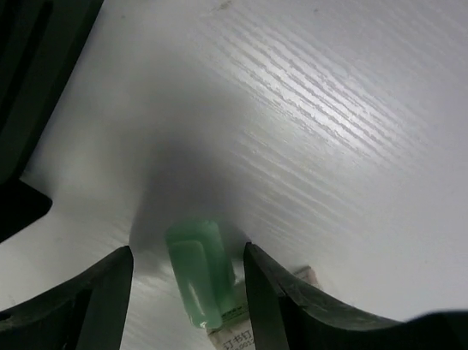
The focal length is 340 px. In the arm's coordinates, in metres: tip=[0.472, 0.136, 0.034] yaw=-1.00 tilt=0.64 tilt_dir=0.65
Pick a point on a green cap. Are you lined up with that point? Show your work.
Green cap: at (200, 274)
Where the gripper would land if lowered vertically: (187, 251)
Error right in the image ≈ 0.006 m
Error up in the image ≈ -0.007 m
Image right, in the arm's axes = (cos(yaw), sin(yaw)) = (cos(-1.00), sin(-1.00)) = (0.540, -0.841)
Image up, in the arm's axes = (-sin(yaw), cos(yaw)) = (0.841, 0.540)
Move = error right × image right + error up × image up = 0.006 × (0.540, -0.841) + (-0.007) × (0.841, 0.540) = (-0.003, -0.009) m
Target = tip + move = (0.472, 0.136) + (-0.003, -0.009) = (0.469, 0.127) m
Distance to move = √((-0.003)² + (-0.009)²) = 0.009 m
Lined up (within 0.02 m)? 0.009 < 0.02, so yes
